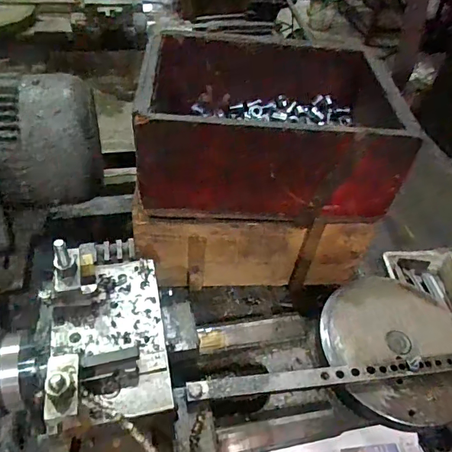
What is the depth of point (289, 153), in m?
0.565
